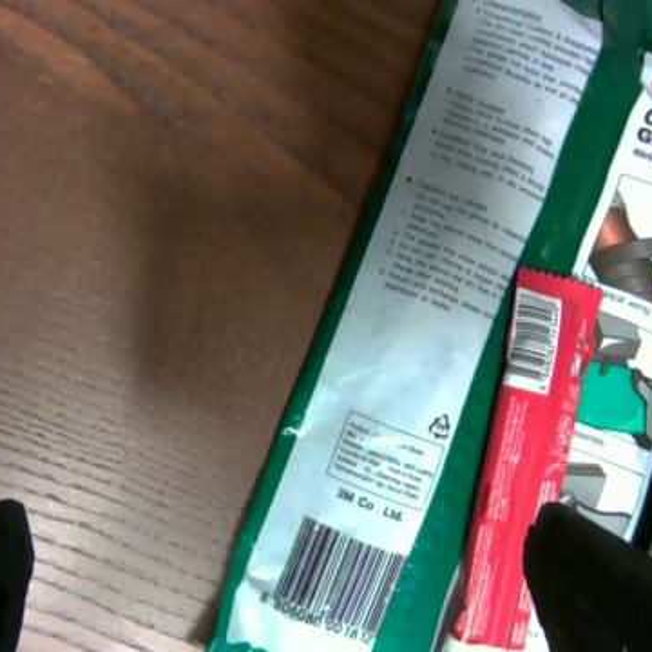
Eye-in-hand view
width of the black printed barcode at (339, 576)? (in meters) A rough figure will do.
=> about 0.03 m
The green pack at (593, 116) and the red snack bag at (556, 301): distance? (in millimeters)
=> about 65 mm
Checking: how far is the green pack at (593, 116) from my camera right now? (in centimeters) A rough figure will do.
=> about 20 cm
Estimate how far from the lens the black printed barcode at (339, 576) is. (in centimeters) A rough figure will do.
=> about 19 cm
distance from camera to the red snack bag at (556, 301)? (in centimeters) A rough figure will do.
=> about 20 cm
